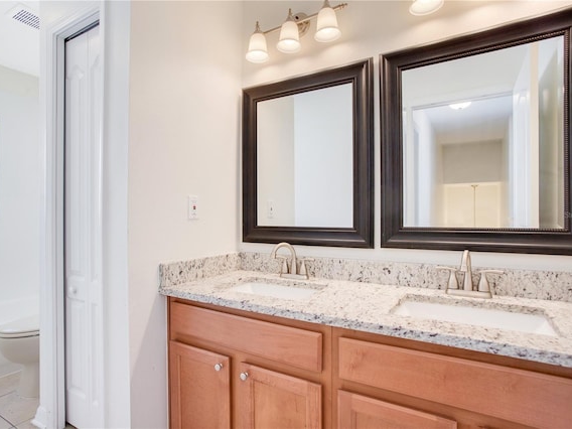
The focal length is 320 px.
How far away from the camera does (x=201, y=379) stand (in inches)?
50.8

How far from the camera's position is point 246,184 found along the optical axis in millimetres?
1822

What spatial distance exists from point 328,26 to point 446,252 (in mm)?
1141

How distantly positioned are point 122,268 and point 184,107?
30.6 inches

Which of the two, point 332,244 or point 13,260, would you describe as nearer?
point 332,244

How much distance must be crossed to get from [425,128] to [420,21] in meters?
0.47

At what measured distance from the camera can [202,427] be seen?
51.2 inches

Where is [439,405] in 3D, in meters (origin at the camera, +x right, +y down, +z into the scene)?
(0.42, 0.53, 0.88)

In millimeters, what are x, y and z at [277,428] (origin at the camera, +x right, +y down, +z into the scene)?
(-32, 763, 1124)

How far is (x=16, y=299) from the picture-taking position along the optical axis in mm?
2765

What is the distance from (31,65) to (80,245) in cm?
222

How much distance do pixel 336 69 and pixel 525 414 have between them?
1.48 meters

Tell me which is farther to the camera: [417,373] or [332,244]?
[332,244]

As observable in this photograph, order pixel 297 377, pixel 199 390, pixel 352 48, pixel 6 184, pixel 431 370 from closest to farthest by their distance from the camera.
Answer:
pixel 431 370, pixel 297 377, pixel 199 390, pixel 352 48, pixel 6 184

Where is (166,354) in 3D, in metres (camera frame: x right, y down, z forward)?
(-0.54, 0.63, 1.40)

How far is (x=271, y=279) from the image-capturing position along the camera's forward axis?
5.20 ft

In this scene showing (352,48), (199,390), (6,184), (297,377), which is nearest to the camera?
(297,377)

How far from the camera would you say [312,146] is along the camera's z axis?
5.54 feet

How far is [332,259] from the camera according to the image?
158 centimetres

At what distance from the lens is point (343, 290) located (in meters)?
1.34

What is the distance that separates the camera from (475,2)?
4.30 feet

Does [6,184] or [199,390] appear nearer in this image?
[199,390]

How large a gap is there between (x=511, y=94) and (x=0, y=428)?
292 centimetres
